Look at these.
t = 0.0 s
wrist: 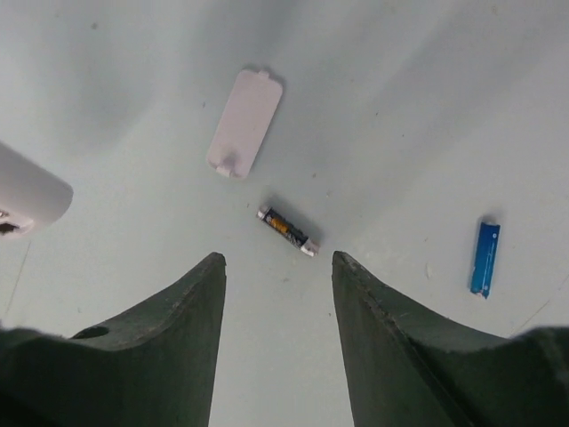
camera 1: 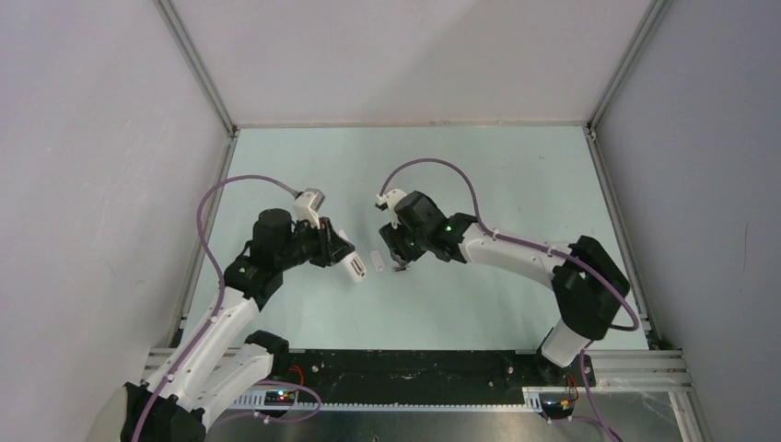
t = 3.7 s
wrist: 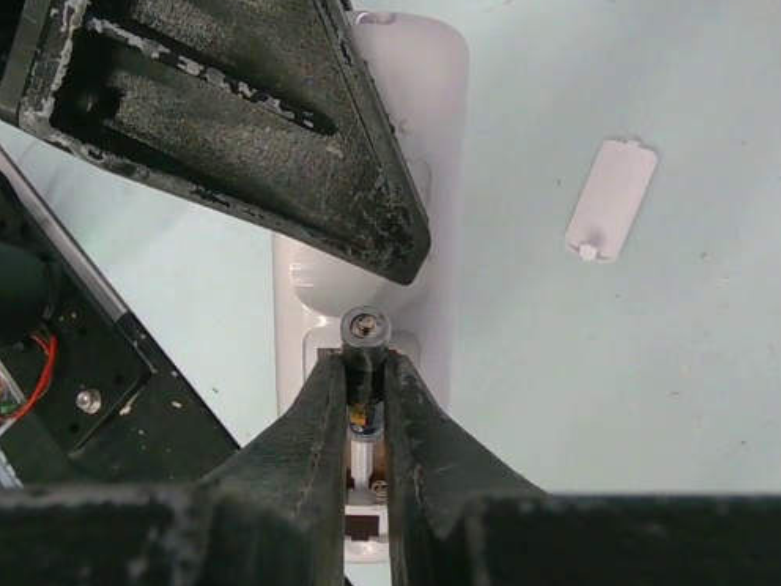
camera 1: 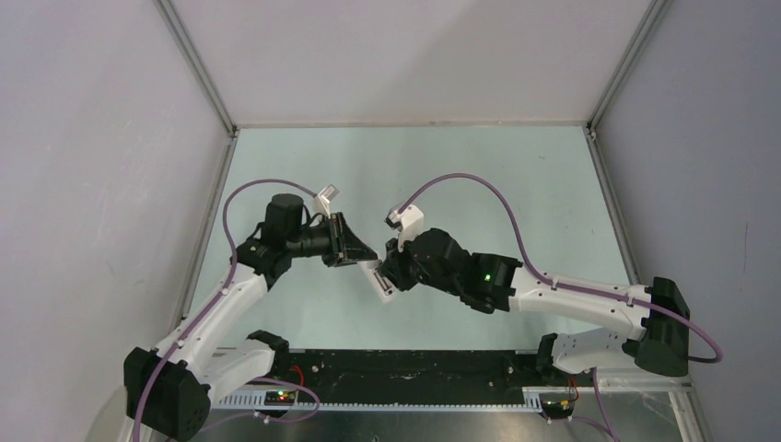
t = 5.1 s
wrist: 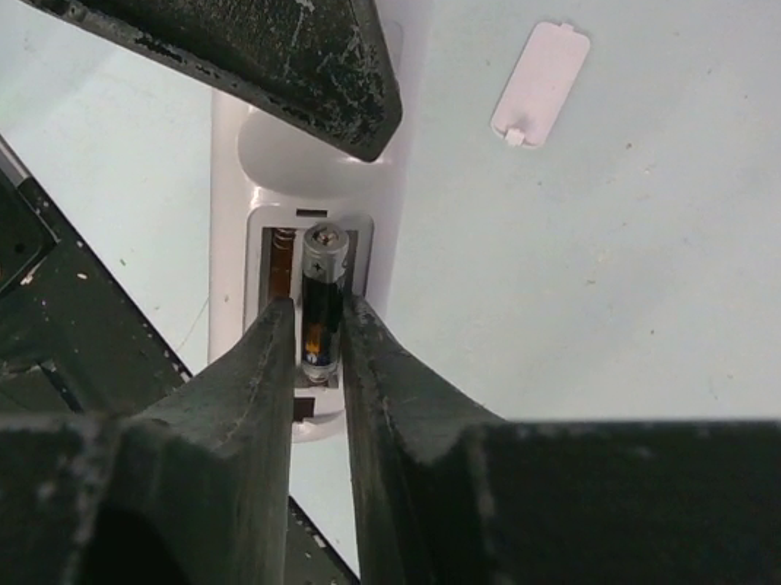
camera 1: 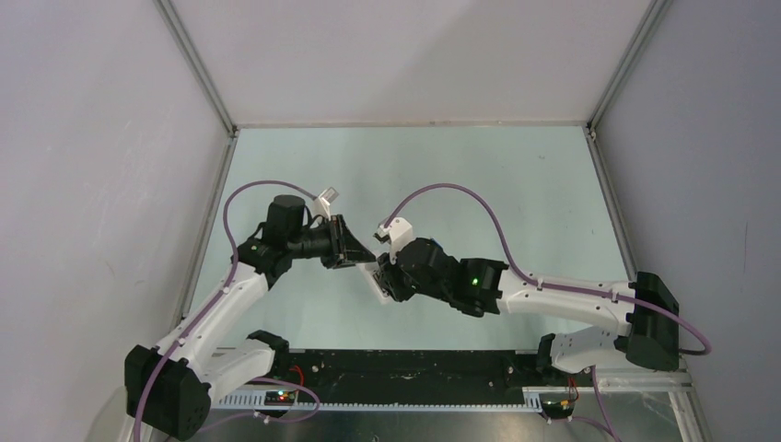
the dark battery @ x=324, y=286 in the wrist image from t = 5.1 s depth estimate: 6 inches.
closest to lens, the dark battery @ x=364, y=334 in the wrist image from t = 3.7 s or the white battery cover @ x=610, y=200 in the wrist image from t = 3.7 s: The dark battery.
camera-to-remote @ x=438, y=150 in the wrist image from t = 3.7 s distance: 6 inches.
